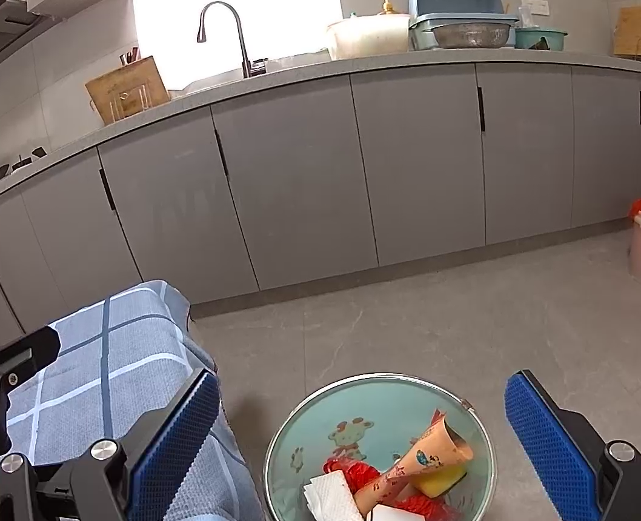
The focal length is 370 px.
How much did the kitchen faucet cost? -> The photo can't tell us the faucet's price.
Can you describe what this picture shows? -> An open gripper with blue pads is above a round bin of discarded items in a kitchen with grey cabinets, a counter and a checked blue cloth at the left.
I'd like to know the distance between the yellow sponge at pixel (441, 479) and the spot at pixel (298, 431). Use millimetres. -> 167 mm
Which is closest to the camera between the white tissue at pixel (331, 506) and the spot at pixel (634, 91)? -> the white tissue at pixel (331, 506)
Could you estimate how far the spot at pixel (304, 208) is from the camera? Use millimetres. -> 1192 mm
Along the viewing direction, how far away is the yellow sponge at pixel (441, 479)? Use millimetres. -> 341 mm
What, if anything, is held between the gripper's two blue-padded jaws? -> The jaws are open and do not appear to be holding anything.
